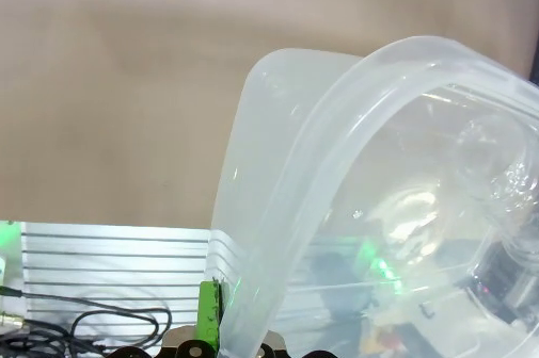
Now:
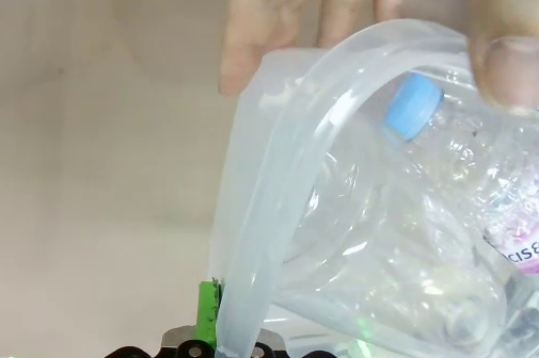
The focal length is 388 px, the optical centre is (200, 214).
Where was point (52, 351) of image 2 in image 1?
[31, 203]
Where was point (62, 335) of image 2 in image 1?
[44, 174]
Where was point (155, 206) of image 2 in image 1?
out of view
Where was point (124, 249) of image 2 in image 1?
[129, 36]
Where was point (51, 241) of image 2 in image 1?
[47, 21]
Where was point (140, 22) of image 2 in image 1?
out of view
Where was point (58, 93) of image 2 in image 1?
out of view
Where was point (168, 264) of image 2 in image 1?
[179, 64]
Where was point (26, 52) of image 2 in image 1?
out of view
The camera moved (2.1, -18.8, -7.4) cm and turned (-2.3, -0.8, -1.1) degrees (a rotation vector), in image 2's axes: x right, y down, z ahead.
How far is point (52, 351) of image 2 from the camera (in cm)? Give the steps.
Match in image 1: (31, 203)
Lens distortion: too large to triangulate
Depth ≈ 41.6 cm
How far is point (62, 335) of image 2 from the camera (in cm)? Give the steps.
Match in image 1: (44, 174)
Lens distortion: too large to triangulate
Depth ≈ 40.3 cm
